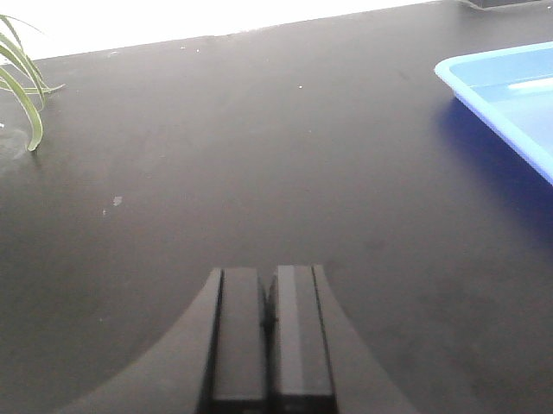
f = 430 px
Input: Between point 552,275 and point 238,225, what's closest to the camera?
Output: point 552,275
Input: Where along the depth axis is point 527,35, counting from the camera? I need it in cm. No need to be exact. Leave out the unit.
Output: 56
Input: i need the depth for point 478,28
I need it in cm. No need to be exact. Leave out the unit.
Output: 61
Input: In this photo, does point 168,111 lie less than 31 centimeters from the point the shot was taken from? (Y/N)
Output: N.
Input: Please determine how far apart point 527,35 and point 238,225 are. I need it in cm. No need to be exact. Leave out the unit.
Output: 49
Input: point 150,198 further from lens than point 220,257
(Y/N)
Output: Y.
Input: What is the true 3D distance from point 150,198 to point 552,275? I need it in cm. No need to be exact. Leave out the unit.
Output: 30
